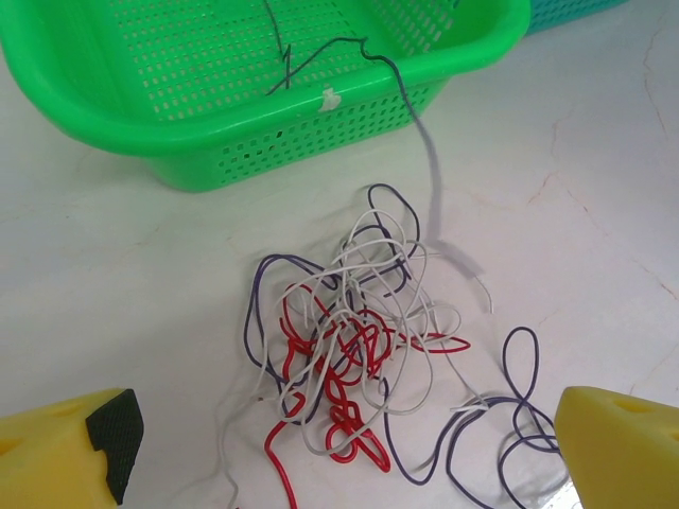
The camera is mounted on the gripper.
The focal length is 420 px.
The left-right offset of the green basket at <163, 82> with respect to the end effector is 12.5 centimeters left.
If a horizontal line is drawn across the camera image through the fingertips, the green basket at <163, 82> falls above it.
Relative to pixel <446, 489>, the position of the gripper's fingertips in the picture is higher.
